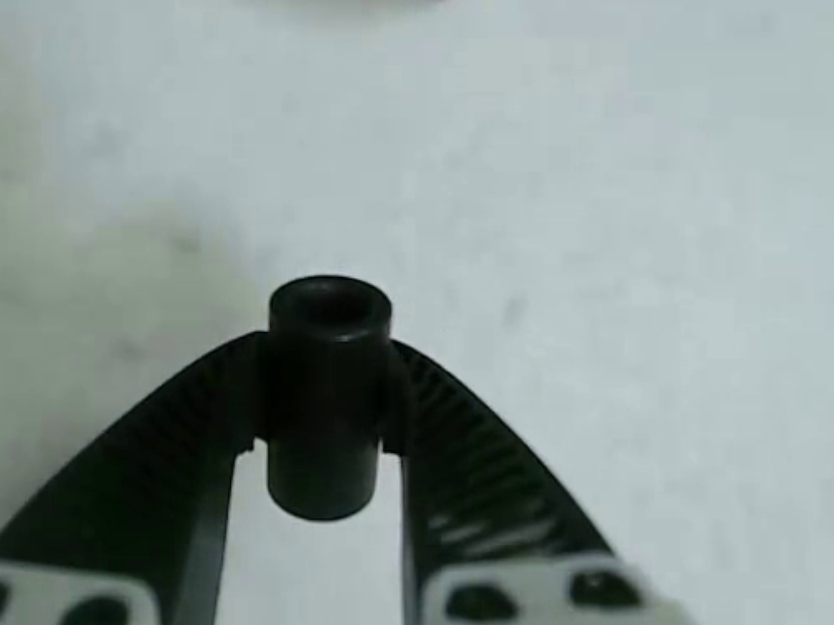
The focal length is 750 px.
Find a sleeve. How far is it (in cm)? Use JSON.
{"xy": [327, 409], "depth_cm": 12.0}
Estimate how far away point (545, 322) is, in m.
0.19
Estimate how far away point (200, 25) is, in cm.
20.5
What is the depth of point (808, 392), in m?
0.19
